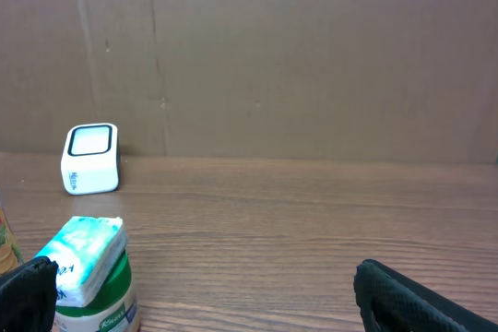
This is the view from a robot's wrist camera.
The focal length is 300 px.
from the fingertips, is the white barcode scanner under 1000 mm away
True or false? True.
